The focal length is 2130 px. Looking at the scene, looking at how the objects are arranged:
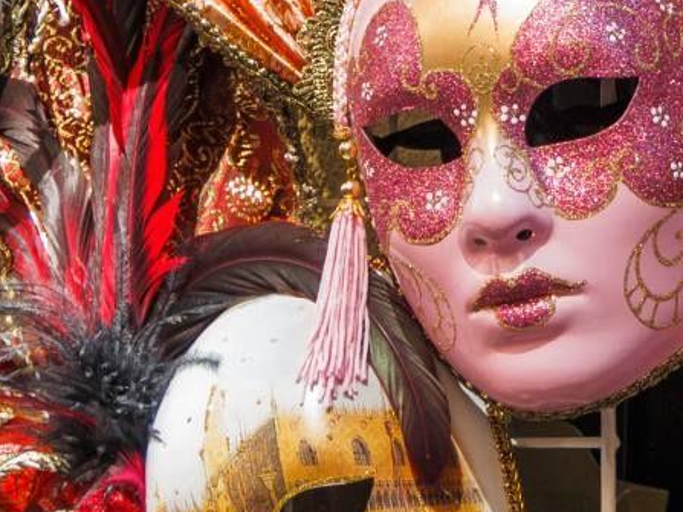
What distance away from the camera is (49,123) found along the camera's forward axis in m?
1.51

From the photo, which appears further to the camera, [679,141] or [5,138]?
[5,138]

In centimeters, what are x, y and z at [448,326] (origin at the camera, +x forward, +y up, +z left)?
(120, -4, -6)

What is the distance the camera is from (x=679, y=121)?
116cm

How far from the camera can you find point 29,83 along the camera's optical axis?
5.01ft

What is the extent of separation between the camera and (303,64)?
131 cm

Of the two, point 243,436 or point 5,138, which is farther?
point 5,138

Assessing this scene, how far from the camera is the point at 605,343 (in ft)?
3.81

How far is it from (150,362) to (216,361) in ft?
0.25

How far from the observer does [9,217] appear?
151 cm

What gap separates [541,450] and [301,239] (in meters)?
0.22

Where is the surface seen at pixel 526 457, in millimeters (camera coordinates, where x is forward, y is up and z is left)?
(1388, -131, -120)

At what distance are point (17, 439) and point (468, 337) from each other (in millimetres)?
328

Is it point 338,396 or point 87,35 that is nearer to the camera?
point 338,396

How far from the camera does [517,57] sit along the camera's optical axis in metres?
1.14

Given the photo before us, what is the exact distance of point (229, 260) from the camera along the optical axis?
4.31 ft

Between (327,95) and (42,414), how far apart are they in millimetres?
266

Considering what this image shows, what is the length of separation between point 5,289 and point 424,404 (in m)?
0.31

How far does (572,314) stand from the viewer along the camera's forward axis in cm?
116

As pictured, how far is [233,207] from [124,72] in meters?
0.12

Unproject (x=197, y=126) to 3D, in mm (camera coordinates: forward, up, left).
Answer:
(1437, 88, 97)
